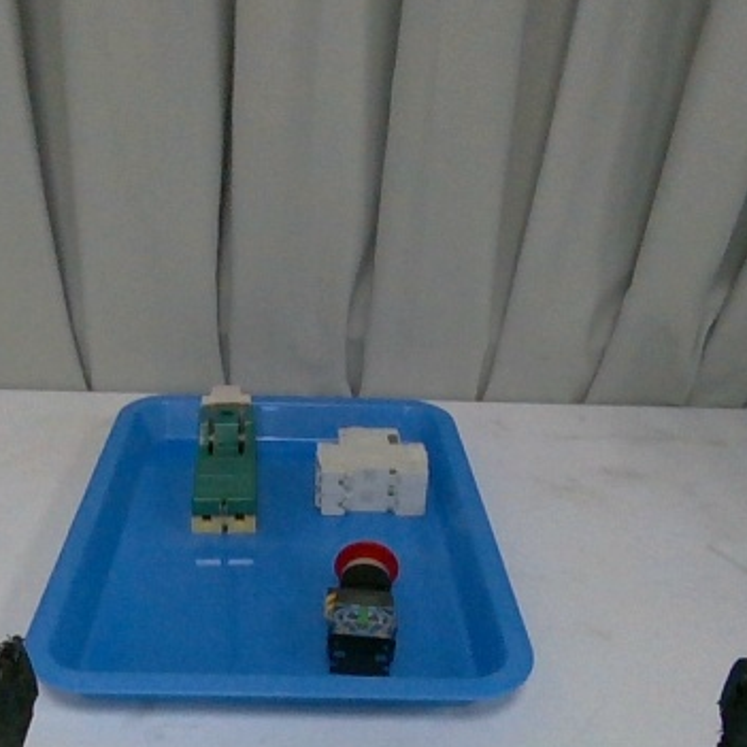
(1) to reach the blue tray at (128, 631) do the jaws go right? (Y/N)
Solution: N
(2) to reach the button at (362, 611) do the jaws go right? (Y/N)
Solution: Y
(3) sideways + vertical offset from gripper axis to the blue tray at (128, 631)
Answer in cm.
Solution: It's 10.0 cm left and 25.7 cm down.
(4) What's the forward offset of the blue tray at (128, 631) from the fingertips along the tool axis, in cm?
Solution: 30.4 cm ahead.
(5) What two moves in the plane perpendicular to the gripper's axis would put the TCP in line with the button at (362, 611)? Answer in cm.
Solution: Move the gripper 3.3 cm right and 22.5 cm down.
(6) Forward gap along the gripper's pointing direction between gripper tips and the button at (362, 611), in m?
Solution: It's 0.282 m.
